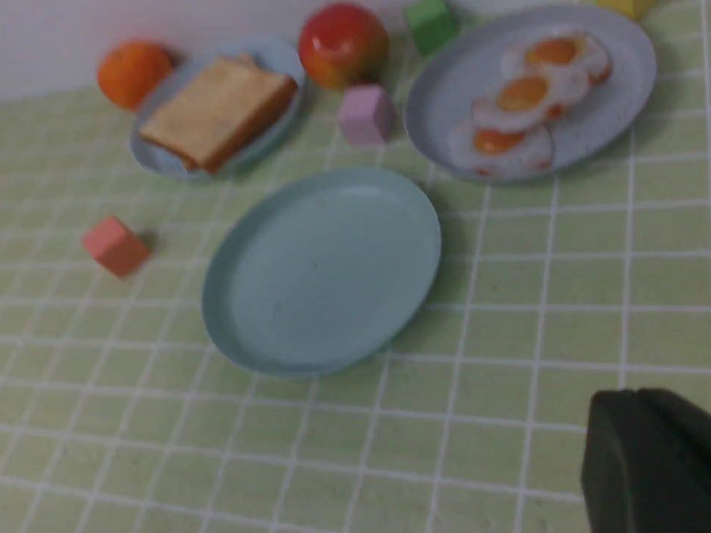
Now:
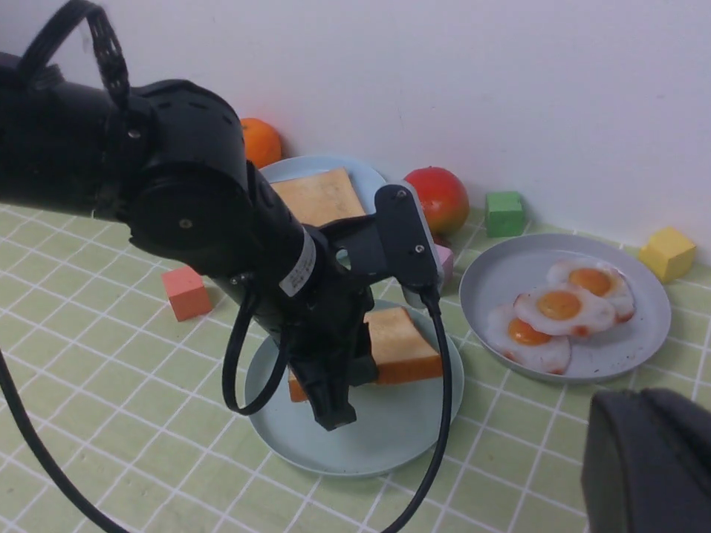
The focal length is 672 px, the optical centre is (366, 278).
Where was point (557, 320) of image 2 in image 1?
[525, 111]
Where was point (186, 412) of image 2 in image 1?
[157, 365]
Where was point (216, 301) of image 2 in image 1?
[153, 242]
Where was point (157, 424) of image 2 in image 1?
[131, 389]
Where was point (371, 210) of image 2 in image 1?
[290, 78]
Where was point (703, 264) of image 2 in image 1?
out of view
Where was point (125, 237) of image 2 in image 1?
[45, 212]
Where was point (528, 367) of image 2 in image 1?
[508, 176]
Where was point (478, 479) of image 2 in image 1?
[488, 315]
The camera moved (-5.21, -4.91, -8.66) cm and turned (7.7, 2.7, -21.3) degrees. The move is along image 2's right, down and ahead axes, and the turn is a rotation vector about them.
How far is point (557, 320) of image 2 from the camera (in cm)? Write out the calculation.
Match in image 1: (525, 111)
Lens distortion: small
Without the rotation = (525, 111) rotated by (-7.7, -2.7, 21.3) degrees = (522, 264)
Shift in y = 264 - 320 = -56 px
Pixels from centre = 264 - 278 = -14 px
Depth = (focal length × move down - pixels from centre × move ahead) / shift = (672 × (-4.91) - (-14) × (-8.66)) / (-56) = (-3299.52 - 121.24) / (-56) = -3420.76 / (-56) = 61.1 cm
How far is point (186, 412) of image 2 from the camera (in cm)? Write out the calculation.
Match in image 1: (157, 365)
Lens distortion: small
Without the rotation = (157, 365) rotated by (-7.7, -2.7, 21.3) degrees = (83, 367)
Shift in x = 83 - 186 = -103 px
Pixels from centre = 83 - 366 = -283 px
Depth = (focal length × move right - pixels from centre × move ahead) / shift = (672 × (-5.21) - (-283) × (-8.66)) / (-103) = (-3501.12 - 2450.78) / (-103) = -5951.9 / (-103) = 57.8 cm
